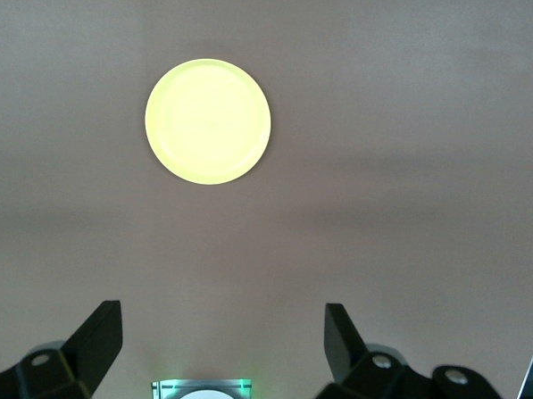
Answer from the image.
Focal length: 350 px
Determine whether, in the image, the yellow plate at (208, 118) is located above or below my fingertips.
Above.
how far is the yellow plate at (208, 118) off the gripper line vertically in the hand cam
Up 0.120 meters.
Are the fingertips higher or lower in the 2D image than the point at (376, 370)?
Higher.
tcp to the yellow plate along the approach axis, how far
~0.377 meters.
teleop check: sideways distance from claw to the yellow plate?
Left 0.048 meters.
